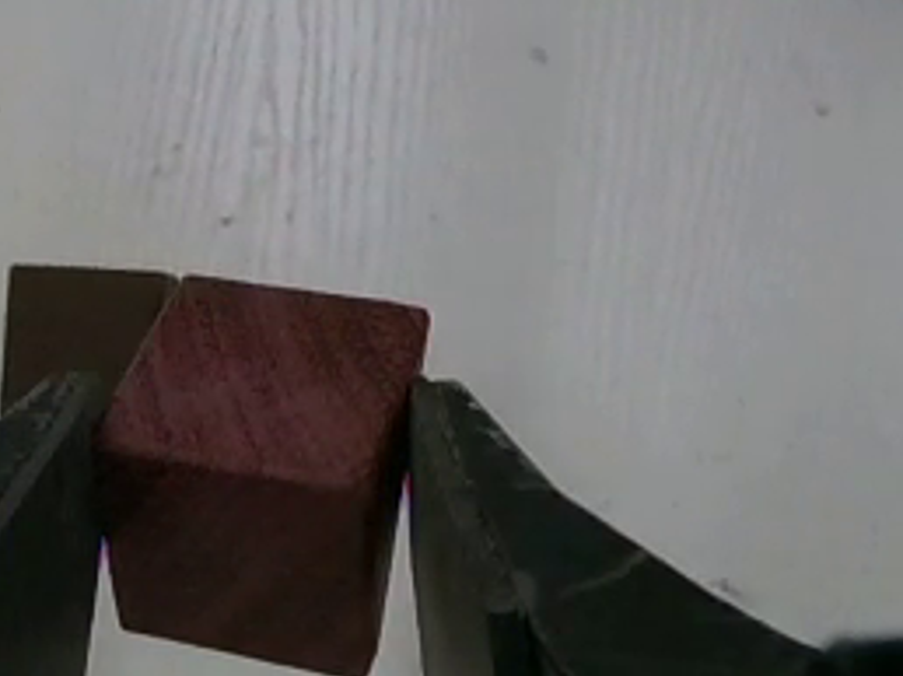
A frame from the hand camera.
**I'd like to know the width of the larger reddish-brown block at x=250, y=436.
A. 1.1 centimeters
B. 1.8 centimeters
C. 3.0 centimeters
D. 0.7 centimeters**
C.

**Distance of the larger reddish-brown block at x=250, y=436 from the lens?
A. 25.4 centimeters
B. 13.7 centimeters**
B.

